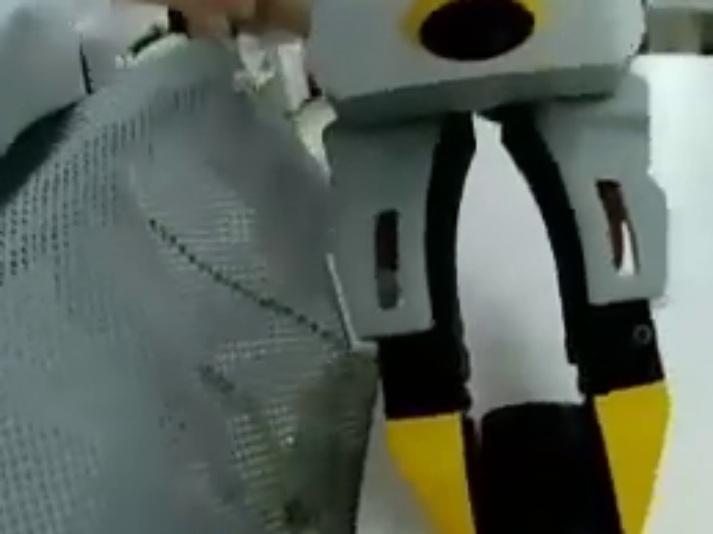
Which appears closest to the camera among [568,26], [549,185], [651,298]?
[568,26]

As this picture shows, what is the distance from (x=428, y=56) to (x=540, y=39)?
26 millimetres

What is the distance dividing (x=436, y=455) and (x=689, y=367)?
11.6 cm

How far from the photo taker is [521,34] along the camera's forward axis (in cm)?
11.8

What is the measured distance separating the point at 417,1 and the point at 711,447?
0.165m

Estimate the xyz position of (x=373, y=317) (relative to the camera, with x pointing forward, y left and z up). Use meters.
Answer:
(0.165, -0.005, -0.014)

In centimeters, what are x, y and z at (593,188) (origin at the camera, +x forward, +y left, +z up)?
(15.1, -6.2, 2.4)

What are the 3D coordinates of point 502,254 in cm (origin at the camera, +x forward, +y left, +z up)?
(29.8, -7.5, 0.7)

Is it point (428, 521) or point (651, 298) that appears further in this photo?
point (428, 521)

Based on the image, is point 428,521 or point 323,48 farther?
point 428,521

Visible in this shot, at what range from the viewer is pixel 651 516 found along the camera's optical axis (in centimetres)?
14.7

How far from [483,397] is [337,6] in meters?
0.153

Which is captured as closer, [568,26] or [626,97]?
[568,26]

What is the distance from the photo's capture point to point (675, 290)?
238 millimetres

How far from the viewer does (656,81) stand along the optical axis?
0.552m

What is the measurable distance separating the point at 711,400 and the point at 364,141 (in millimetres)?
151

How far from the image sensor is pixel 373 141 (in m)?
0.170

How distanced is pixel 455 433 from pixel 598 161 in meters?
0.086

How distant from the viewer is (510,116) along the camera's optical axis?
17.0cm

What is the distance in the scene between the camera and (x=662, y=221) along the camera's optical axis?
144 mm

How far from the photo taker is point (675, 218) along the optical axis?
0.962 feet

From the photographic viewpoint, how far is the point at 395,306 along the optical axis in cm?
16.5

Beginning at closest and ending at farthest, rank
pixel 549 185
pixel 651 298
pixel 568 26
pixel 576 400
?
pixel 568 26 → pixel 651 298 → pixel 549 185 → pixel 576 400
